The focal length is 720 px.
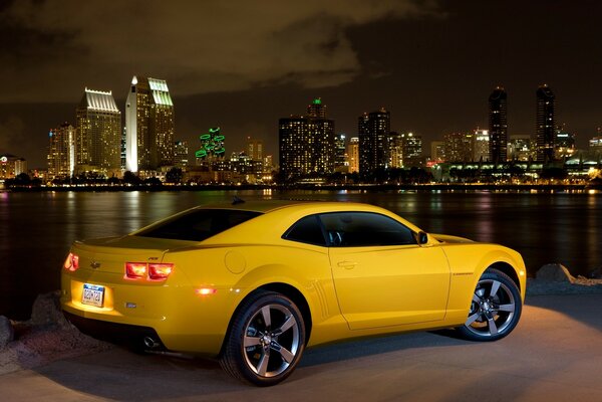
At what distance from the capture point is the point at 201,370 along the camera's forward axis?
604 centimetres

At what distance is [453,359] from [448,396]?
1.20 metres

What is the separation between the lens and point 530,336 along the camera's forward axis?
7.43m

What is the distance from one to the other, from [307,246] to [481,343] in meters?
2.35

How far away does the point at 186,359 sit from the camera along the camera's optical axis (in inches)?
253

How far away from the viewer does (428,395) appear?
5.33 meters

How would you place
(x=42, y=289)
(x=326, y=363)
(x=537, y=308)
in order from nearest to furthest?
(x=326, y=363) → (x=537, y=308) → (x=42, y=289)

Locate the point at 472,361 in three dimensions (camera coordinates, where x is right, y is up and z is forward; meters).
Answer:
(1.52, -1.43, 6.44)

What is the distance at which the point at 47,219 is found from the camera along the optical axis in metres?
58.3

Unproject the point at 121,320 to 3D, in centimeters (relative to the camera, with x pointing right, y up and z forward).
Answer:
(-134, -89, 539)

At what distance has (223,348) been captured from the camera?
548 centimetres

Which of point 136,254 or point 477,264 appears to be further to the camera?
point 477,264

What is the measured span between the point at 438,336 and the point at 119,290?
11.6 feet

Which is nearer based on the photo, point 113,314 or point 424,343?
point 113,314

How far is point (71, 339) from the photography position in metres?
7.10

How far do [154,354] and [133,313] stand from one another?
4.25 feet

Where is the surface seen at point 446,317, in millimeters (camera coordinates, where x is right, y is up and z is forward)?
(1375, -1091, 6809)

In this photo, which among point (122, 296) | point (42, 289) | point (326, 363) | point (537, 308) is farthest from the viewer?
point (42, 289)

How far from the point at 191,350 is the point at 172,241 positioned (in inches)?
36.6

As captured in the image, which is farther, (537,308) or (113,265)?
(537,308)

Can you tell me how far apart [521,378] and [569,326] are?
7.65 feet

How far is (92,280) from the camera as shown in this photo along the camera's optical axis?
18.5 feet

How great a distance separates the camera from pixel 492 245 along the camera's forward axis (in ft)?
23.9
